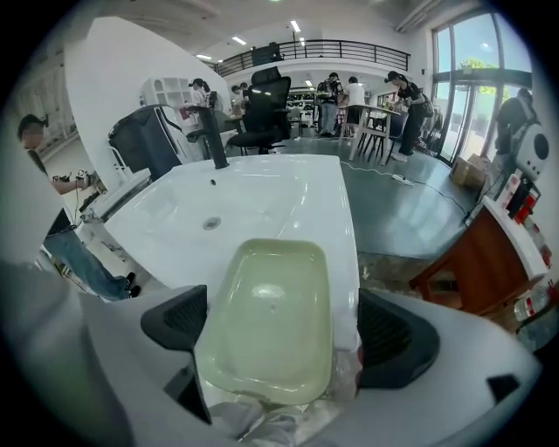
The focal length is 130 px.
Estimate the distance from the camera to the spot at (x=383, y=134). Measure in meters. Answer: 1.22
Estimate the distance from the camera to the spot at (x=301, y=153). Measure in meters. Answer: 1.88
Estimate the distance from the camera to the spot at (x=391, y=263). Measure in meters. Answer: 0.61
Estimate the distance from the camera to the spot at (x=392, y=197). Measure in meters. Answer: 0.98
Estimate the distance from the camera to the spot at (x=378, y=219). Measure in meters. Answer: 0.82
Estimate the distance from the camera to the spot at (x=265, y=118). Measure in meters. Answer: 1.20
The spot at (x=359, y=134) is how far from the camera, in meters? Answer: 1.31
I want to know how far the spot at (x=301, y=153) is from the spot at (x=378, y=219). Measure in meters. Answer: 1.55
